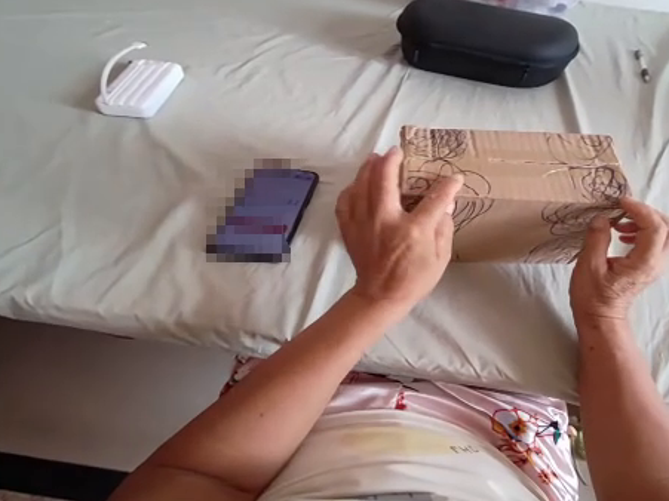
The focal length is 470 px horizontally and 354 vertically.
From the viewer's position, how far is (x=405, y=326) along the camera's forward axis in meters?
0.434

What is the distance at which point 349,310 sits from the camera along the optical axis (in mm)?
357

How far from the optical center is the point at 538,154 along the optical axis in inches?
15.52

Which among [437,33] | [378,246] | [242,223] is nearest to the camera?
[378,246]

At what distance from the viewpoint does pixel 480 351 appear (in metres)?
0.414

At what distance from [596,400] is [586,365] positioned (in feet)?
0.119

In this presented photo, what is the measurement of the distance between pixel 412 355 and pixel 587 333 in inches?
6.10

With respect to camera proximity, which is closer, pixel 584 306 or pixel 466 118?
pixel 584 306

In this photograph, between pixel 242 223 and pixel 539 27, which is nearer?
pixel 242 223

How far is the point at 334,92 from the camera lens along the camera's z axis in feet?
2.365

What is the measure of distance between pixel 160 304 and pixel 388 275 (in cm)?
23.4

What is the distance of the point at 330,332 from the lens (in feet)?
1.152

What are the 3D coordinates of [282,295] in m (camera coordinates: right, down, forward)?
(-0.047, 0.058, 0.467)

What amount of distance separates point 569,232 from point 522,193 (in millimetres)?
84

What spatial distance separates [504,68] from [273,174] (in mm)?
428

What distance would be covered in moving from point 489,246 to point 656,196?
0.986 feet

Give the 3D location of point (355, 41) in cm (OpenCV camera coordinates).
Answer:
(4.2, -50.9, 85.7)

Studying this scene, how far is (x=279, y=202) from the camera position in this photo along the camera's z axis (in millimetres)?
537

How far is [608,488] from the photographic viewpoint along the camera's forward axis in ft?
1.074

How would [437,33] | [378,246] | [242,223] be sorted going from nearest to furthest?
1. [378,246]
2. [242,223]
3. [437,33]

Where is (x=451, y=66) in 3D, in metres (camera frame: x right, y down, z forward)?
(0.188, -0.387, 0.717)

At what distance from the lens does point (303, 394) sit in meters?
0.340
